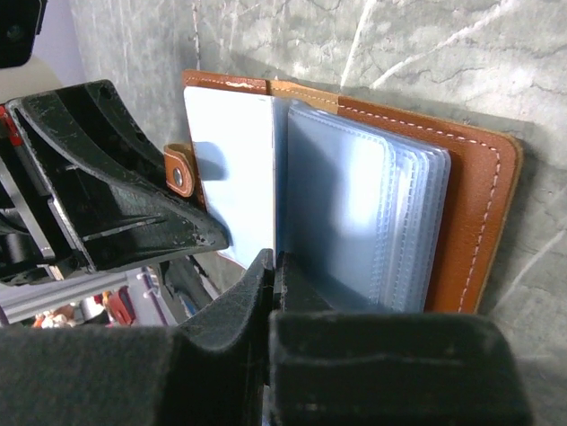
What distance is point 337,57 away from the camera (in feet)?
0.406

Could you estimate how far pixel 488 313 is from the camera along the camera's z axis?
0.099 meters

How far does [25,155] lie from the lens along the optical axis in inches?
8.13

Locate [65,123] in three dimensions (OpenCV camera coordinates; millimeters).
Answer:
(-112, -46, 202)

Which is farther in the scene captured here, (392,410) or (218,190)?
(218,190)

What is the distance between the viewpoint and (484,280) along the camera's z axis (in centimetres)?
9.4

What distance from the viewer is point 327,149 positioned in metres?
0.122

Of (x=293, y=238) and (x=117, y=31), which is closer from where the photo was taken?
(x=293, y=238)

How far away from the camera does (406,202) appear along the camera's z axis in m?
0.098

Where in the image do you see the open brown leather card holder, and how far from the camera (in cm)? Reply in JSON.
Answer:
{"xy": [482, 204], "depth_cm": 8.9}

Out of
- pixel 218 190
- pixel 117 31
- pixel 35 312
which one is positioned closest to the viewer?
pixel 218 190

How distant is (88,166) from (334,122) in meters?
0.139

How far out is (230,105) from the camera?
159mm

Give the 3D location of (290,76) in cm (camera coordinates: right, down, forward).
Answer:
(0.3, -5.2, 14.9)

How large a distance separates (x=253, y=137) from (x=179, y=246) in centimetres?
9.2

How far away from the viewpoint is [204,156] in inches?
7.49

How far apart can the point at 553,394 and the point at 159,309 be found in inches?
19.61
